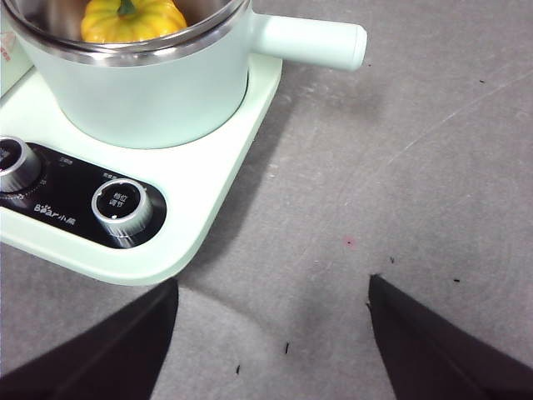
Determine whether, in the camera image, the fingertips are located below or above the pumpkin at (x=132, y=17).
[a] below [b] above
a
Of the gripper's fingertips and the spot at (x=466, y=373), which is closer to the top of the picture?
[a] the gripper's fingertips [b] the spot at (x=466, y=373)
a
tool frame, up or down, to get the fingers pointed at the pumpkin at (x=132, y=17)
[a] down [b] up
b
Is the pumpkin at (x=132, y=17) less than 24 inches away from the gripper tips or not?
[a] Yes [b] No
a
